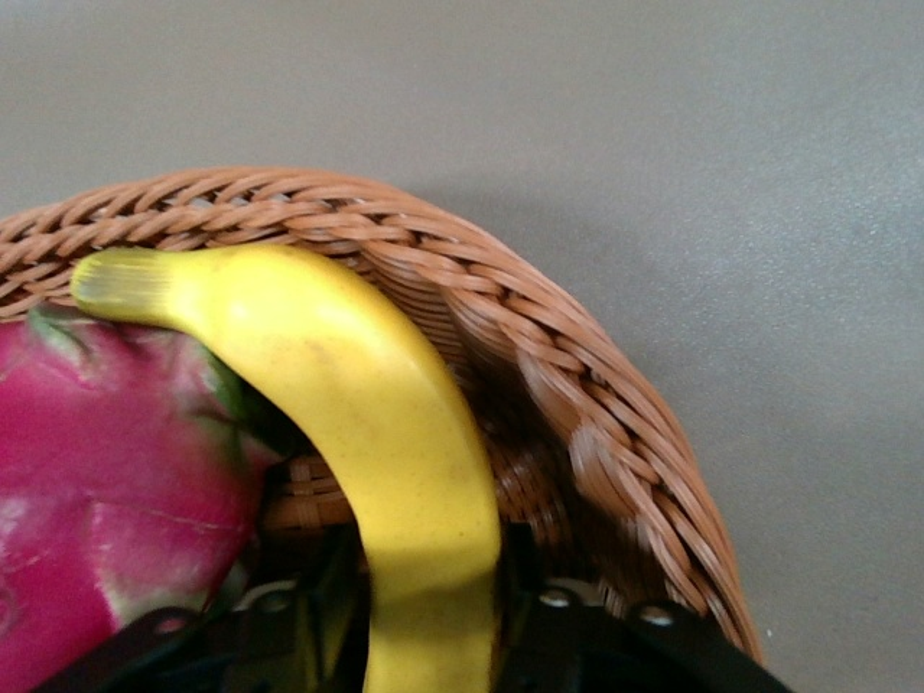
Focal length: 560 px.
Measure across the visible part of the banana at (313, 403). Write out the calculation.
Real size: about 12.1 cm
Opposite edges: (200, 250), (492, 644)
Size in pixels = sqrt((492 - 200)^2 + (644 - 250)^2) = 490 px
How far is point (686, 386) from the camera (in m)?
0.176
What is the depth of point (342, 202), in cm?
13.2
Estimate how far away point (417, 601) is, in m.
0.136
